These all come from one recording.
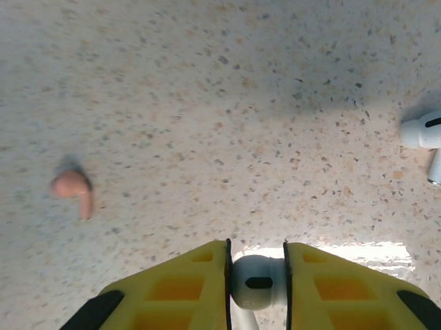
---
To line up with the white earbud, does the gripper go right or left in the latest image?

Right.

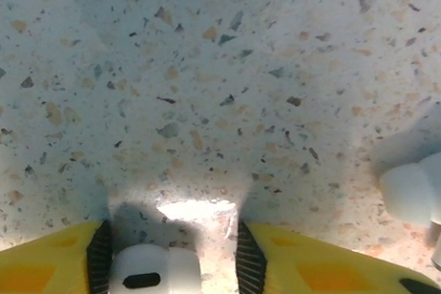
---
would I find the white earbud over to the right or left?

Left.

